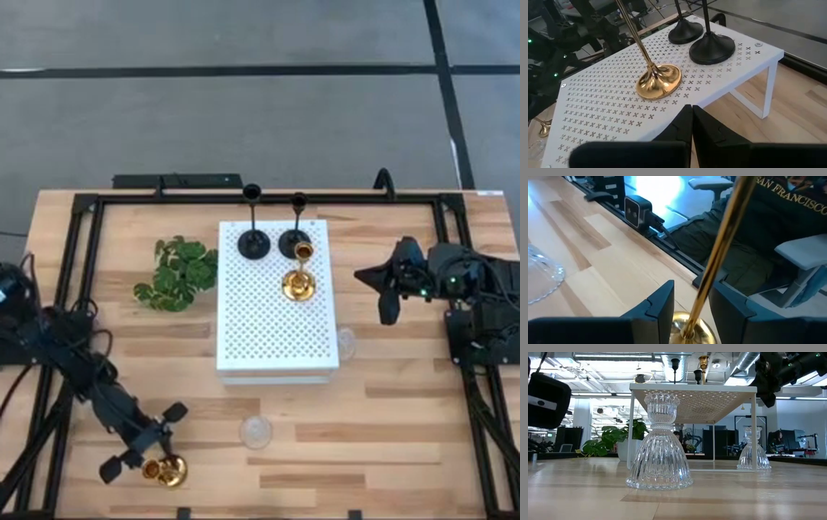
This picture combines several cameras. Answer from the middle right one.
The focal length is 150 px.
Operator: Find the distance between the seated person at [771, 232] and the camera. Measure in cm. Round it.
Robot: It's roughly 62 cm from the lens.
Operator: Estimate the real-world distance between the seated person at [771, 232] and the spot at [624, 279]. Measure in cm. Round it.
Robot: Approximately 64 cm.
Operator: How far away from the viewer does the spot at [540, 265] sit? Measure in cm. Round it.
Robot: Around 20 cm.
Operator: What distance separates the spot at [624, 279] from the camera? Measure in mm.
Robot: The camera is 204 mm from the spot at [624, 279].
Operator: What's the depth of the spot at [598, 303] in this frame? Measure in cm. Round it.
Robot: 17 cm or so.
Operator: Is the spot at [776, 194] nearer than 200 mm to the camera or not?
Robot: no
